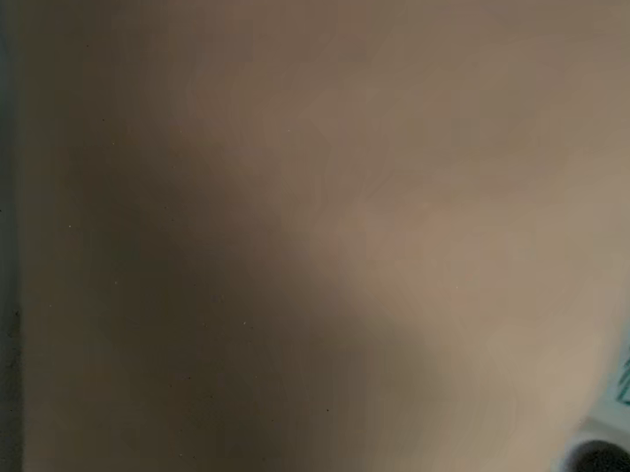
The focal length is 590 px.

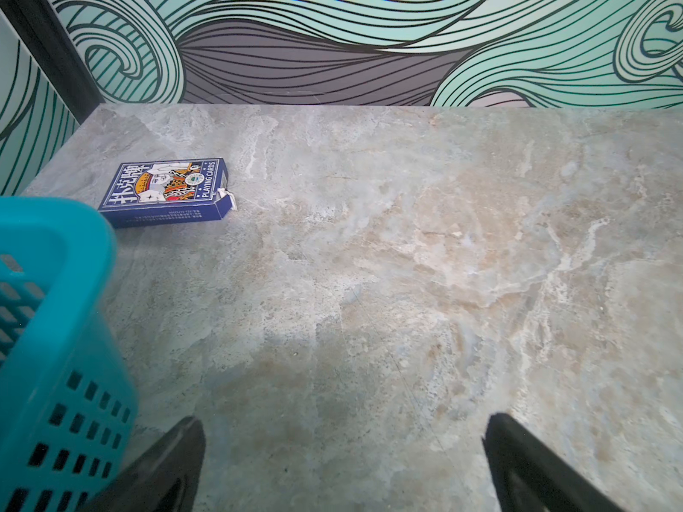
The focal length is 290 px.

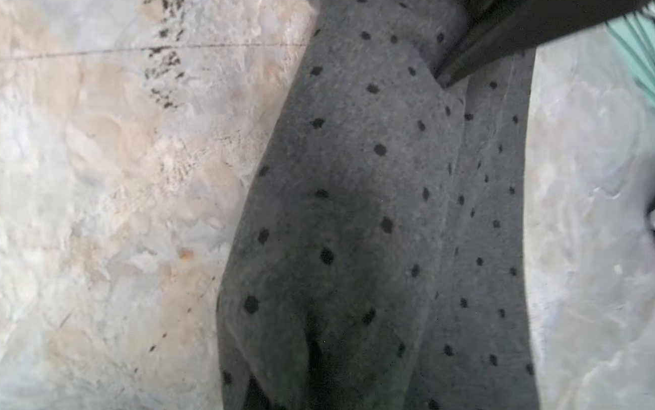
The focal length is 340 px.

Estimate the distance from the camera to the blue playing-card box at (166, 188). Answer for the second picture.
23.9 cm

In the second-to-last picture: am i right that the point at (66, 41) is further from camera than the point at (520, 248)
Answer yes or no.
Yes

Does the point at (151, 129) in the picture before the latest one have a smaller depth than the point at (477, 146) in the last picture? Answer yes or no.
No

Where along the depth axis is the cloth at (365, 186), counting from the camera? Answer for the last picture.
11.6 cm

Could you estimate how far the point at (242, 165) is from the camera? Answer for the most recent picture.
12.8 cm

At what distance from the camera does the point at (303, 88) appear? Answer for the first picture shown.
5.8 cm

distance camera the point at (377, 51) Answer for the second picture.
33.9 cm

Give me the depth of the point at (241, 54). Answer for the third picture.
13.2 cm

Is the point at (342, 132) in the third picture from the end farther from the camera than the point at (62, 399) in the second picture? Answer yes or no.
No

